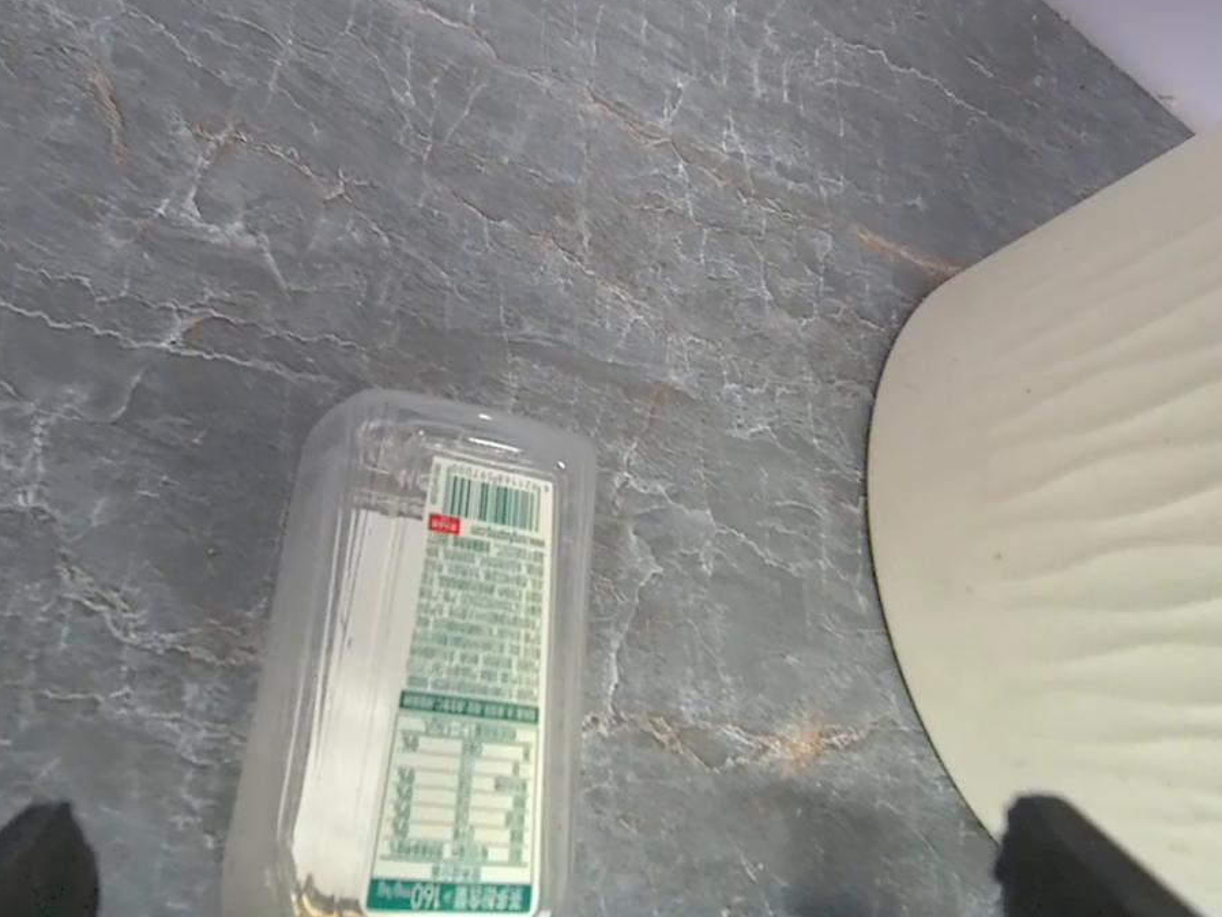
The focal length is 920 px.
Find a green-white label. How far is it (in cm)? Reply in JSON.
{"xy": [448, 898], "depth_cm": 15.4}
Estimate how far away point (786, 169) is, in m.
0.331
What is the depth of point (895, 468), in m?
0.289
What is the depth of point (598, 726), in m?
0.237
